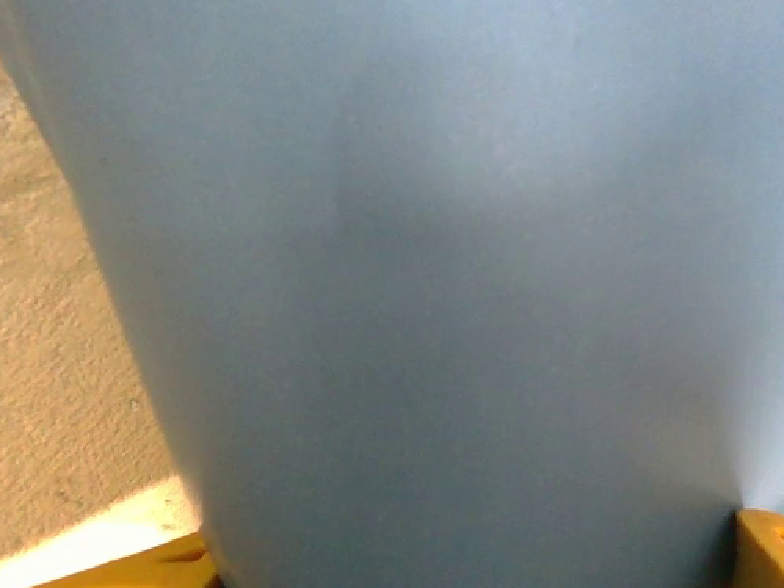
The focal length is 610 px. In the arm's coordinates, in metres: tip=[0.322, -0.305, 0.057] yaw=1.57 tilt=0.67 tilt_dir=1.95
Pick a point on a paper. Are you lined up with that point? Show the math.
Paper: pixel (491, 295)
Where the gripper would land if lowered vertically: (489, 545)
Gap right in the image ≈ -0.012 m
Gap up in the image ≈ 0.043 m
Image right, in the arm's axes = (cos(yaw), sin(yaw)) = (cos(1.57), sin(1.57)) = (0.001, 1.000)
Image up, in the arm's axes = (-sin(yaw), cos(yaw)) = (-1.000, 0.001)
Move = gap right × image right + gap up × image up = -0.012 × (0.001, 1.000) + 0.043 × (-1.000, 0.001) = (-0.043, -0.012) m
Goal = tip + move = (0.322, -0.305) + (-0.043, -0.012) = (0.279, -0.317) m
Distance to move = √((-0.043)² + (-0.012)²) = 0.045 m
Lined up (within 0.02 m)? 0.045 ≥ 0.02, so no
